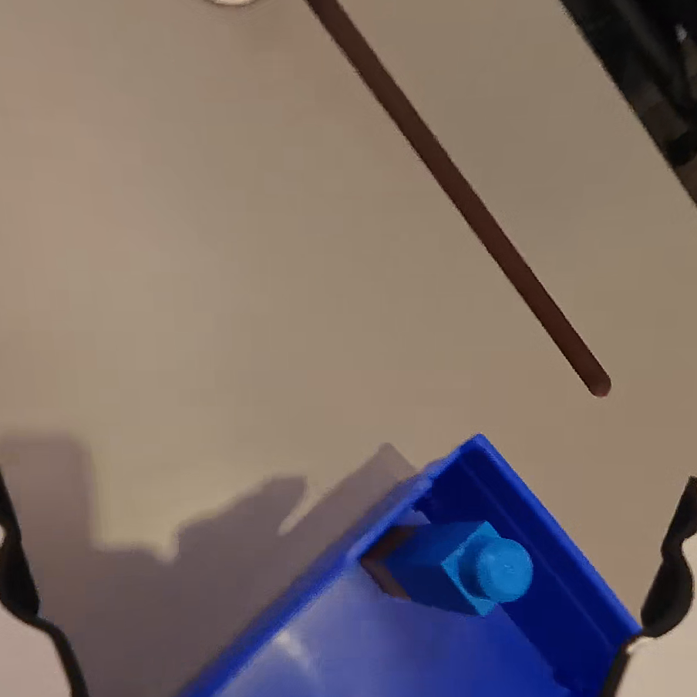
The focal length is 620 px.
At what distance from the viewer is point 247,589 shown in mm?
338

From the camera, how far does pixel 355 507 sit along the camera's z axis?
1.219ft

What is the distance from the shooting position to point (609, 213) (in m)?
0.494

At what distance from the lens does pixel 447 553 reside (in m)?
0.264

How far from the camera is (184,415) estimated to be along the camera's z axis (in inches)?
14.08

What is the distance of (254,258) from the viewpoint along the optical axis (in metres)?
0.398

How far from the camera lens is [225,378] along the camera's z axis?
0.371m

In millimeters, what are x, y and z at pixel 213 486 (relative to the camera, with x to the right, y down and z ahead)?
(-79, 83, 350)

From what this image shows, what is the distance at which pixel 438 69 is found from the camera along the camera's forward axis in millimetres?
478

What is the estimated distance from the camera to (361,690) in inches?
13.27
